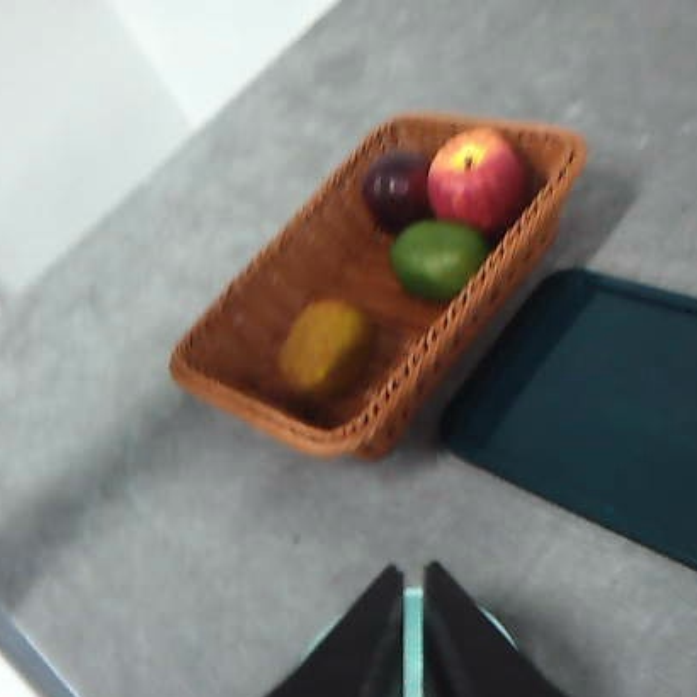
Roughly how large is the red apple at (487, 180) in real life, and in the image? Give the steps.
True size ≈ 6.8 cm
Endpoints: (433, 163), (527, 193)
Size in the image = √((527 − 433)² + (193 − 163)²) = 99 px
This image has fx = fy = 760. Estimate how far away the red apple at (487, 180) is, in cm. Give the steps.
Depth = focal length × true size / size in the image = 760 × 6.8 / 99 = 52.2 cm
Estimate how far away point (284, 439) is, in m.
0.459
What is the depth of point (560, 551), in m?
0.418
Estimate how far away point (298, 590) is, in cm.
46.2
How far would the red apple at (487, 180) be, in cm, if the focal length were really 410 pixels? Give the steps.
Depth = focal length × true size / size in the image = 410 × 6.8 / 99 = 28.2 cm
